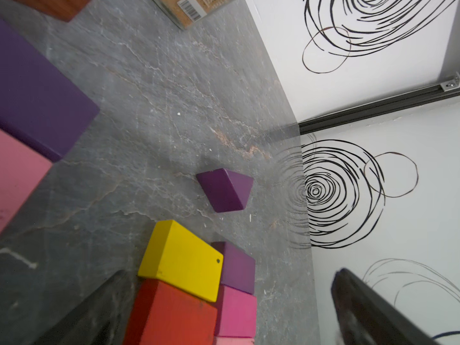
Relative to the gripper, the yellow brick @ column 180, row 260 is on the left.
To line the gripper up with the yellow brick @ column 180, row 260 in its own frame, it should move 3.0 cm to the left and 2.2 cm down.
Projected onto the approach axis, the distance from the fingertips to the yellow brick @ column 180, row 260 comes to 2.6 cm.
